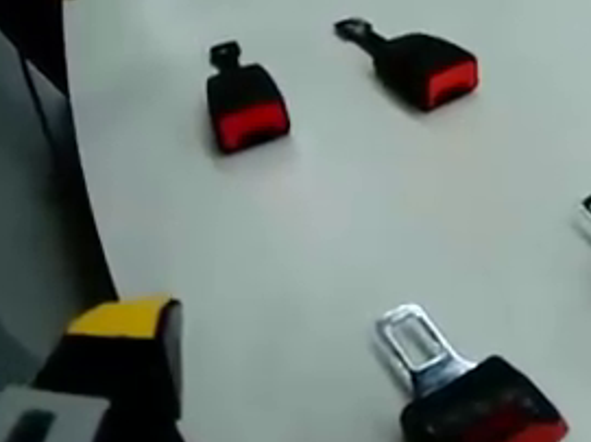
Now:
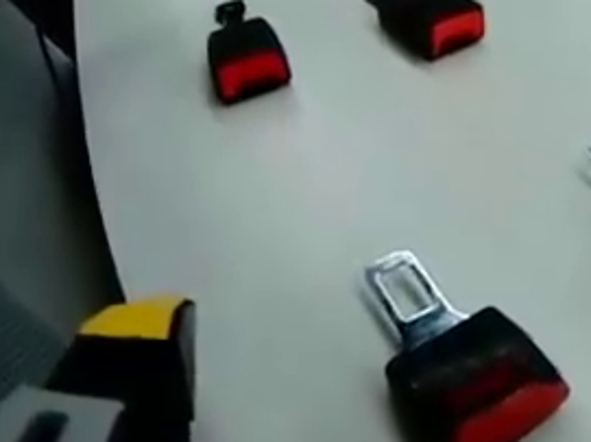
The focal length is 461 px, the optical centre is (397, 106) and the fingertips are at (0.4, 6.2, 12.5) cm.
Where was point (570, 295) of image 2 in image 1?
[563, 341]
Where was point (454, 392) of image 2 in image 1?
[467, 434]
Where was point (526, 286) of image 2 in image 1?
[524, 333]
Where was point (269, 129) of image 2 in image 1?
[270, 180]
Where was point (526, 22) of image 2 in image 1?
[516, 70]
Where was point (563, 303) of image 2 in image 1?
[558, 350]
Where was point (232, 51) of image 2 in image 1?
[231, 100]
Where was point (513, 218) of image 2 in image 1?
[510, 269]
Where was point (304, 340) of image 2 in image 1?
[318, 389]
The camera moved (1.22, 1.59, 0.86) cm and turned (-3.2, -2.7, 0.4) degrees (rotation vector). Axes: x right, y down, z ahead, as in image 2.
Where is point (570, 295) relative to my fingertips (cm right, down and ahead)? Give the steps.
Match in image 1: (563, 341)
Lens distortion: too large to triangulate
Depth ≈ 16.8 cm
Right of the camera ≈ 7.1 cm
Down from the camera ≈ 7.8 cm
From the fingertips = (right, down, depth) − fingertips = (7.1, 7.8, 16.8) − (0.4, 6.2, 12.5) = (6.7, 1.6, 4.3) cm
Between the fingers? no
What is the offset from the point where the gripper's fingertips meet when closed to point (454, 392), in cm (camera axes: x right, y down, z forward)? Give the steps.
Match in image 1: (467, 434)
Lens distortion: too large to triangulate
Depth ≈ 11.9 cm
Right of the camera ≈ 1.7 cm
Down from the camera ≈ 8.7 cm
From the fingertips = (right, down, depth) − fingertips = (1.7, 8.7, 11.9) − (0.4, 6.2, 12.5) = (1.3, 2.5, -0.6) cm
Between the fingers? no
